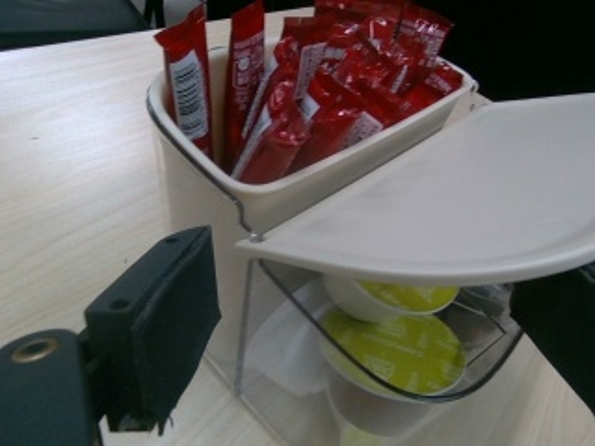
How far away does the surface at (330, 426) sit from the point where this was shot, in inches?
8.0 in.

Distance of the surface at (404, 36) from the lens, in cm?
20.2 cm.

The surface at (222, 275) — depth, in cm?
15.2 cm.

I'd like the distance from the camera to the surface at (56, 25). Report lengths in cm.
87.3 cm.

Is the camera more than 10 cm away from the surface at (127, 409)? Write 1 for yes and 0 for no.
0

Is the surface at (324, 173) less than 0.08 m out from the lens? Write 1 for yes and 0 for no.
0

